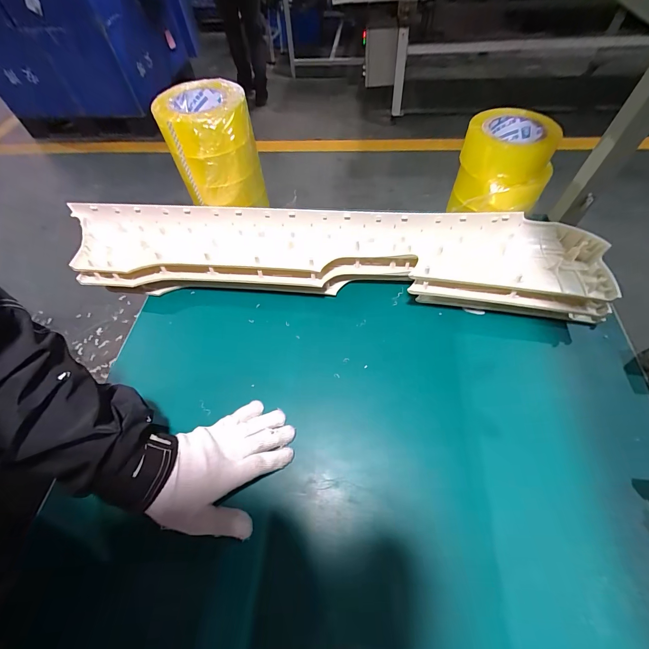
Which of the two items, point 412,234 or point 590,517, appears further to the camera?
point 412,234

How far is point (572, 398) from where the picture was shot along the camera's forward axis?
430mm

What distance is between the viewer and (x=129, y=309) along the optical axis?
1569 mm

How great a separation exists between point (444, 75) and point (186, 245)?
255.6cm

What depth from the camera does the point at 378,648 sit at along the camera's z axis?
0.36 m

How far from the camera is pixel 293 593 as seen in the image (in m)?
0.40

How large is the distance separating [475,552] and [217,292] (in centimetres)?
54.5

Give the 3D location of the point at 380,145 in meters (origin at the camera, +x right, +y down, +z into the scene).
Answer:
(0.363, -1.163, 2.032)

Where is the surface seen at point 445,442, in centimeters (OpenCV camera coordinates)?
(16.8, 16.4, 43.4)

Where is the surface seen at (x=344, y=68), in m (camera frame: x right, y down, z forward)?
(0.147, -1.874, 2.281)

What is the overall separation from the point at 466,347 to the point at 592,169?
35.4cm

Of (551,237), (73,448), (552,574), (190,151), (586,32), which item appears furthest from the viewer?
(586,32)

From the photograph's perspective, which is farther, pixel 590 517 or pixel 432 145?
pixel 432 145

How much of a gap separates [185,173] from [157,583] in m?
0.57

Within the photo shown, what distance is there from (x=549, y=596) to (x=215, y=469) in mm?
410

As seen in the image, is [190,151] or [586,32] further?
[586,32]

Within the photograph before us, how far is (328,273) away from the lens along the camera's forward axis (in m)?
0.54

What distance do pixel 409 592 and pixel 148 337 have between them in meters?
0.53

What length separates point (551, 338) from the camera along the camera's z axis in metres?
0.48

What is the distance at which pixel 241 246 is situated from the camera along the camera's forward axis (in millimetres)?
559

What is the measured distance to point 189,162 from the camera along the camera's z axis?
0.47 m

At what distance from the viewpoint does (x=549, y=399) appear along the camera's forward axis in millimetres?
434

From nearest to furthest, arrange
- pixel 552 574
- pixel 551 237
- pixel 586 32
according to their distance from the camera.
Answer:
pixel 552 574 → pixel 551 237 → pixel 586 32
